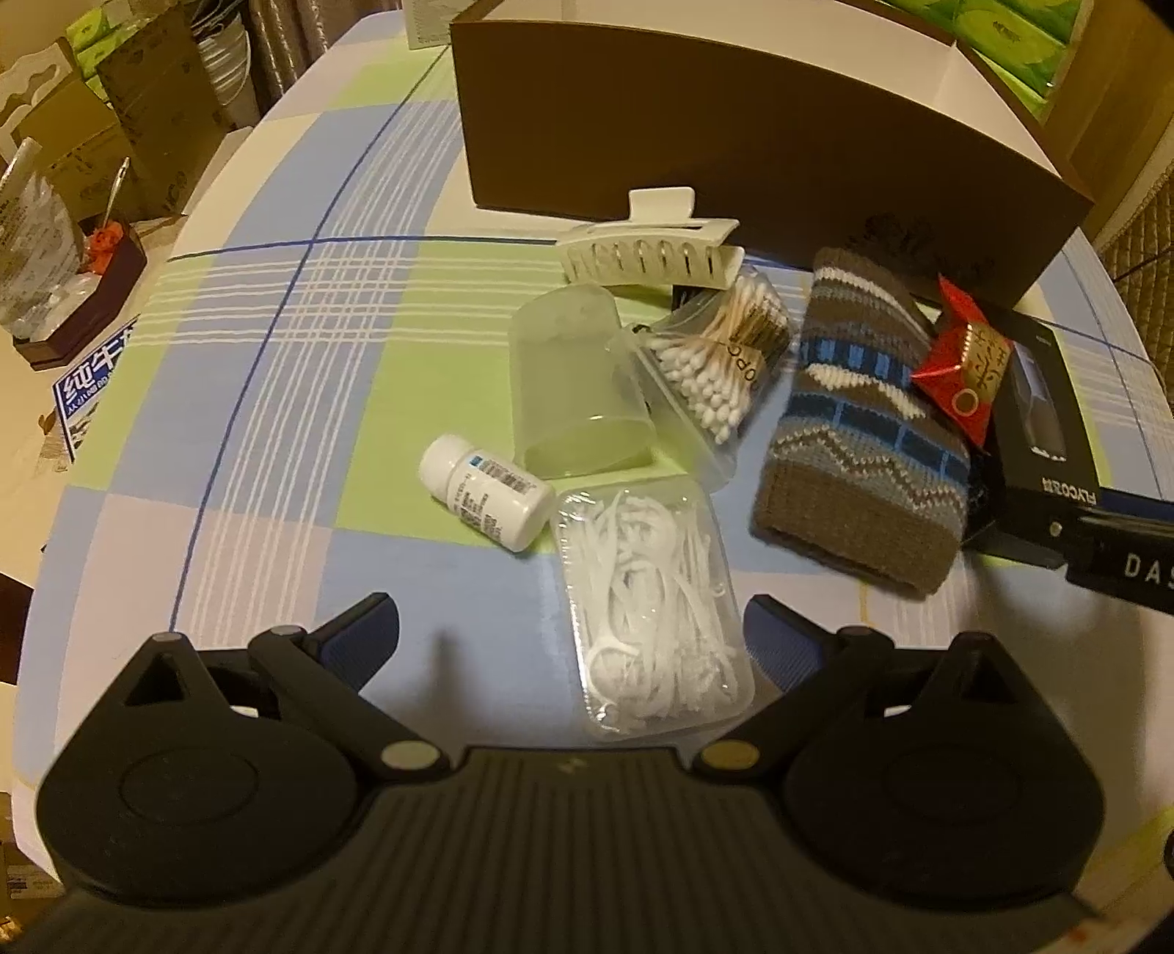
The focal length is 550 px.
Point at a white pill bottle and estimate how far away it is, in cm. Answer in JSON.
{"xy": [487, 489], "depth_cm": 18.8}
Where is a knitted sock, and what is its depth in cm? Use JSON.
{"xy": [866, 418], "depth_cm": 19.2}
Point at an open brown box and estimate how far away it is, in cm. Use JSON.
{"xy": [734, 139], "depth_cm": 21.7}
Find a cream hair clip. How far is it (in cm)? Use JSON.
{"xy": [652, 249], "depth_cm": 23.3}
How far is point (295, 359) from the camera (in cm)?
24.7
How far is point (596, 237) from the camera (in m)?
0.24
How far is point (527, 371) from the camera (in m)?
0.22
